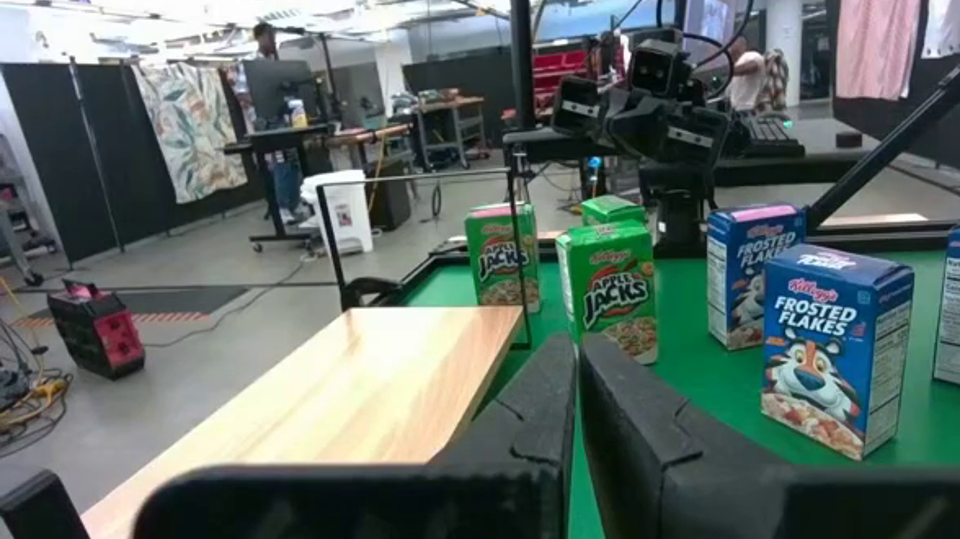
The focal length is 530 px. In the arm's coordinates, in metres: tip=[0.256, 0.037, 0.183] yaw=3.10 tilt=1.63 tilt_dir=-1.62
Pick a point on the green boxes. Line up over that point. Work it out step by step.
Green boxes: at (608, 283)
Where the gripper would land: below the picture
Error right in the picture ≈ 0.047 m
Error up in the picture ≈ 0.316 m
Picture right, in the arm's axes = (cos(yaw), sin(yaw)) = (cos(3.10), sin(3.10)) = (-0.999, 0.042)
Picture up, in the arm's axes = (-sin(yaw), cos(yaw)) = (-0.042, -0.999)
Move = error right × picture right + error up × picture up = 0.047 × (-0.999, 0.042) + 0.316 × (-0.042, -0.999) = (-0.060, -0.314) m
New position = tip + move = (0.256, 0.037) + (-0.060, -0.314) = (0.196, -0.277) m
Length of the move = √((-0.060)² + (-0.314)²) = 0.320 m
Already lined up (within 0.02 m)? 0.320 ≥ 0.02, so no
